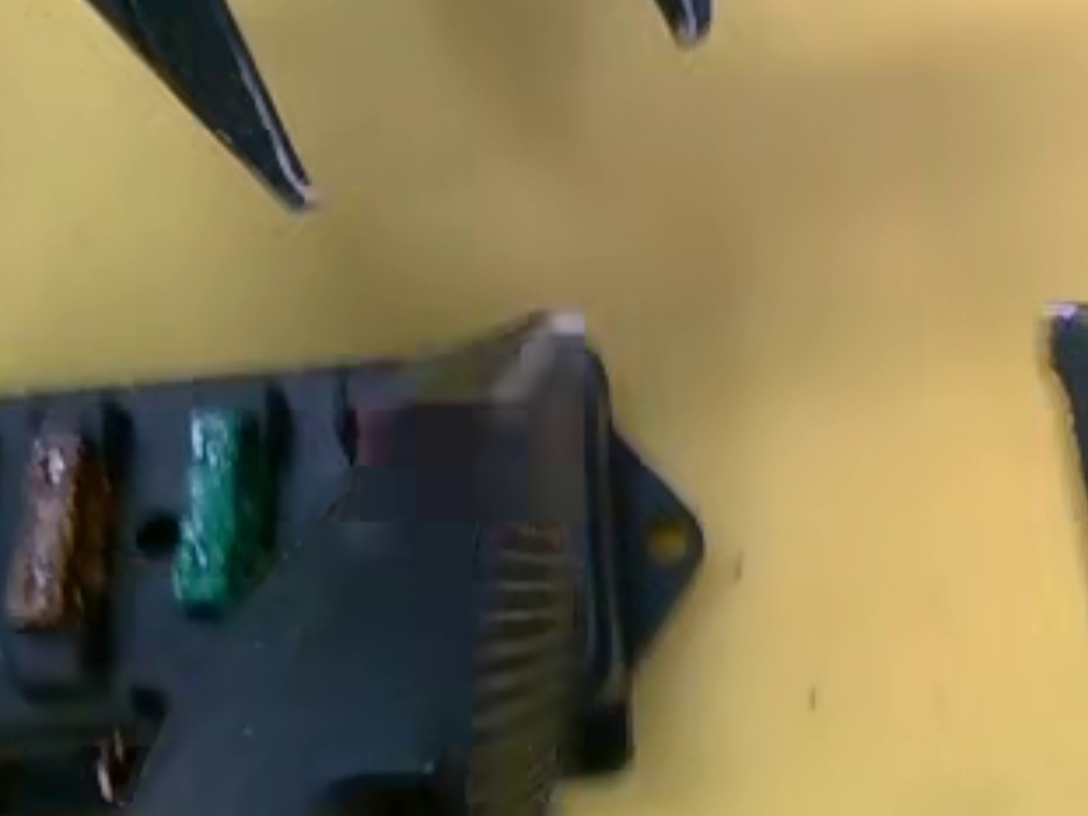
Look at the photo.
- So how far away from us is the green fuse at pixel x=225, y=488 in this picture?
(1) 14.9 cm
(2) 7.0 cm
- 1
- How long is the red fuse at pixel x=54, y=590, as best you can tell?
(1) 17.5 cm
(2) 4.4 cm
(3) 2.2 cm
(4) 8.7 cm
- 3
